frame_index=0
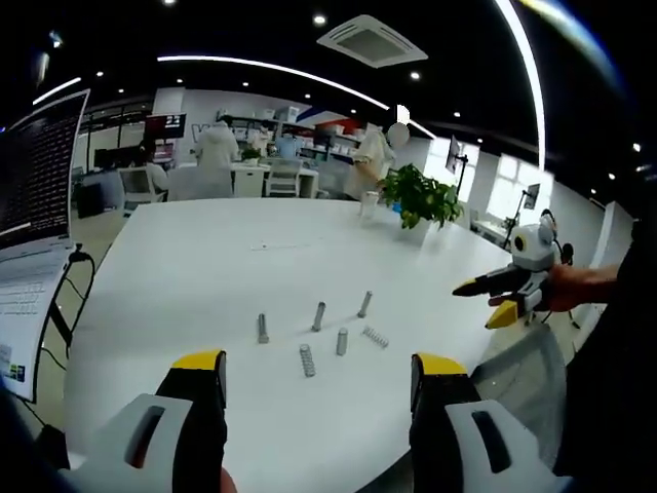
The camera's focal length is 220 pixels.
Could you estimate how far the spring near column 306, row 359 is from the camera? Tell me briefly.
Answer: Approximately 0.301 meters.
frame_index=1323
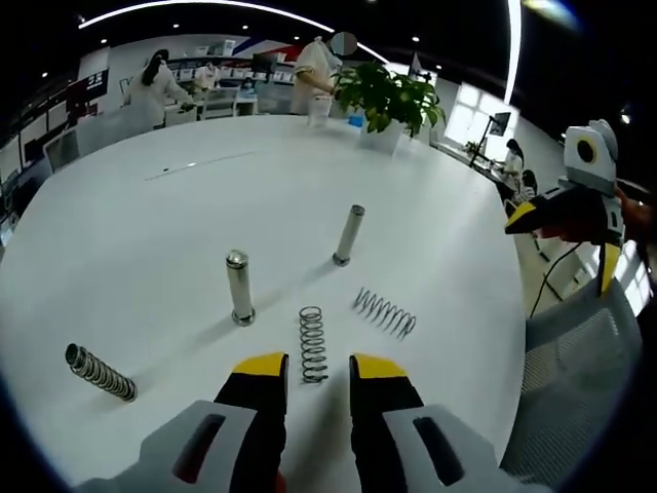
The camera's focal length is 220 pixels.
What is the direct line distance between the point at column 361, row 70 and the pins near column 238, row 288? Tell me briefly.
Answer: They're about 0.745 meters apart.
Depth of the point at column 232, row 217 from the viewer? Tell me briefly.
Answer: It's roughly 0.226 meters from the lens.
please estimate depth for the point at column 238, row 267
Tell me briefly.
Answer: Approximately 0.104 meters.
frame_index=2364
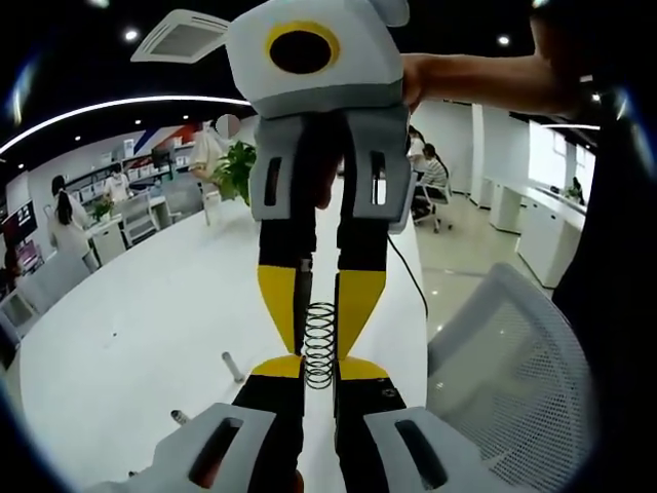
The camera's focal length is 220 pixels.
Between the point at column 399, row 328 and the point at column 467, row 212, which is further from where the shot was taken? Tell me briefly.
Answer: It's the point at column 467, row 212.
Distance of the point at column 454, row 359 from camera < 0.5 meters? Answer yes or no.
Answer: yes
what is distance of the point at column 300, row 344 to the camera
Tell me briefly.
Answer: That's 0.104 meters.
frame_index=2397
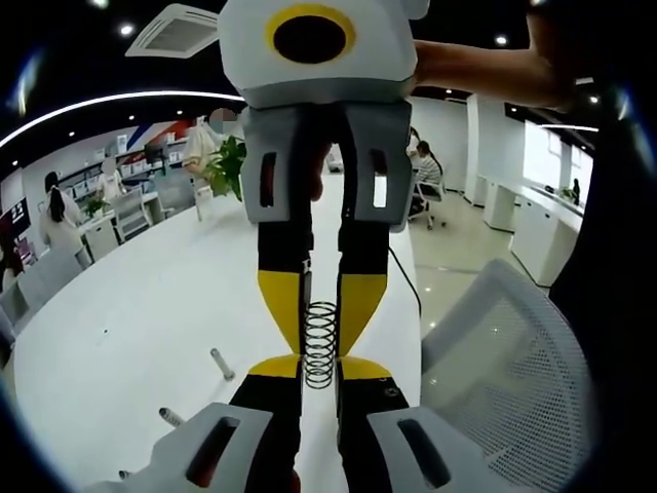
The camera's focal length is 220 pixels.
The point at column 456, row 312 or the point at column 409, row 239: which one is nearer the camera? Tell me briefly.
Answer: I'd say the point at column 456, row 312.
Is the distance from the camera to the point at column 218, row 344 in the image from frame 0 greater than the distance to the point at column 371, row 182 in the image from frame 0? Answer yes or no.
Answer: no
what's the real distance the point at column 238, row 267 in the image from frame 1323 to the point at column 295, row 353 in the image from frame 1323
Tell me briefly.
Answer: About 0.069 meters.
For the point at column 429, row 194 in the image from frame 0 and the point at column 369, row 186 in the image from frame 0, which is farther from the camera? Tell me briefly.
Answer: The point at column 369, row 186 in the image from frame 0 is deeper.
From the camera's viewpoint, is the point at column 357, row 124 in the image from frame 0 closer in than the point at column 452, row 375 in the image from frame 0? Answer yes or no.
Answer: no
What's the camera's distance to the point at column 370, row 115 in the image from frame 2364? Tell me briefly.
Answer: Looks like 0.090 meters.
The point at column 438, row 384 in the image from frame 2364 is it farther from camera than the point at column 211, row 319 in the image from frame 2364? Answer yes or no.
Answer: no
